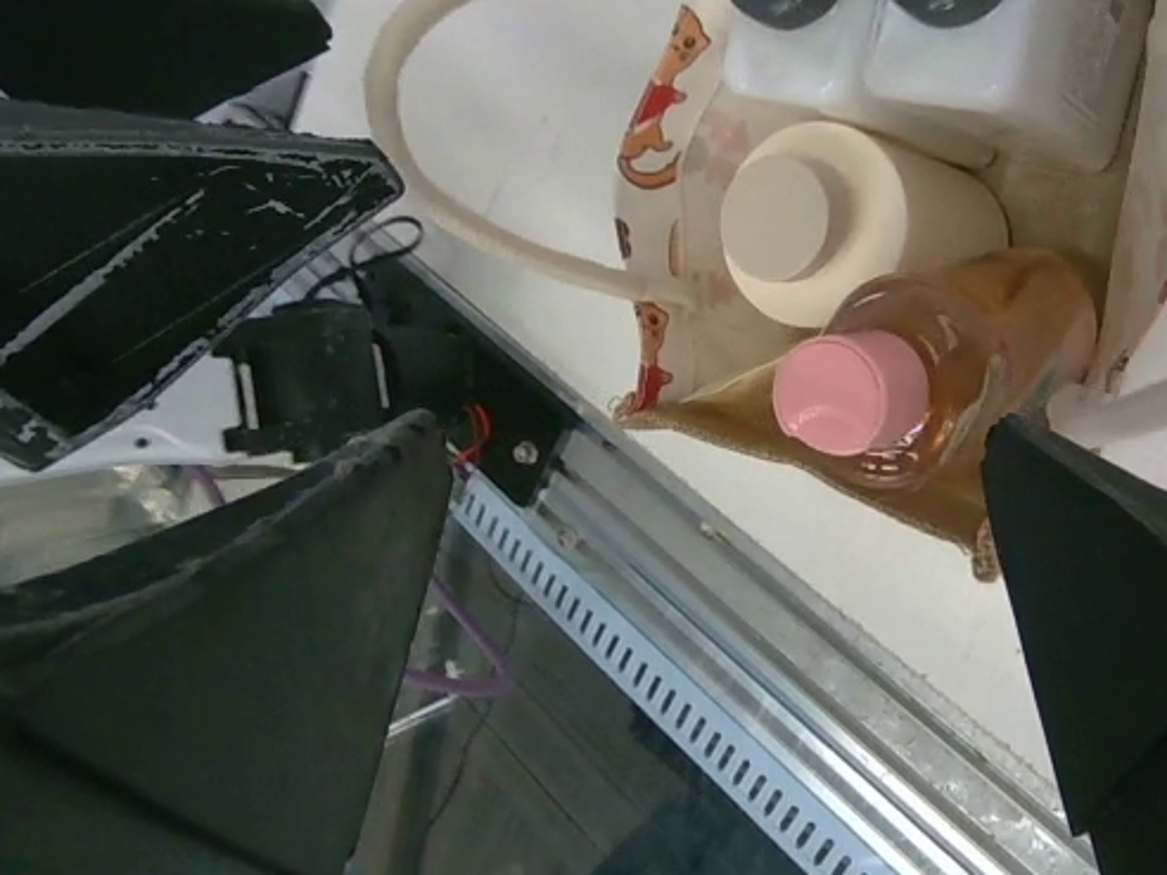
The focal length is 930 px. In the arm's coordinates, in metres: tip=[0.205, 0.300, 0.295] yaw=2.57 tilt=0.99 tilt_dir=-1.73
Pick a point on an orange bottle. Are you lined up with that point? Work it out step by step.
Orange bottle: at (852, 387)
Where the gripper would land, going straight down: (896, 395)
Error right in the picture ≈ -0.010 m
Error up in the picture ≈ 0.002 m
Picture right, in the arm's axes = (cos(yaw), sin(yaw)) = (cos(2.57), sin(2.57)) = (-0.841, 0.541)
Picture up, in the arm's axes = (-sin(yaw), cos(yaw)) = (-0.541, -0.841)
Move = error right × picture right + error up × picture up = -0.010 × (-0.841, 0.541) + 0.002 × (-0.541, -0.841) = (0.007, -0.007) m
Goal = tip + move = (0.205, 0.300) + (0.007, -0.007) = (0.212, 0.293) m
Length of the move = √(0.007² + (-0.007)²) = 0.010 m
Lined up (within 0.02 m)? 0.010 < 0.02, so yes
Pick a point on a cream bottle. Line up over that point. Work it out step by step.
Cream bottle: at (795, 219)
Where the gripper would land, going straight down: (896, 395)
Error right in the picture ≈ -0.049 m
Error up in the picture ≈ 0.049 m
Picture right, in the arm's axes = (cos(yaw), sin(yaw)) = (cos(2.57), sin(2.57)) = (-0.841, 0.541)
Picture up, in the arm's axes = (-sin(yaw), cos(yaw)) = (-0.541, -0.841)
Move = error right × picture right + error up × picture up = -0.049 × (-0.841, 0.541) + 0.049 × (-0.541, -0.841) = (0.015, -0.068) m
Goal = tip + move = (0.205, 0.300) + (0.015, -0.068) = (0.220, 0.232) m
Length of the move = √(0.015² + (-0.068)²) = 0.070 m
Lined up before the move (within 0.02 m)? 0.070 ≥ 0.02, so no
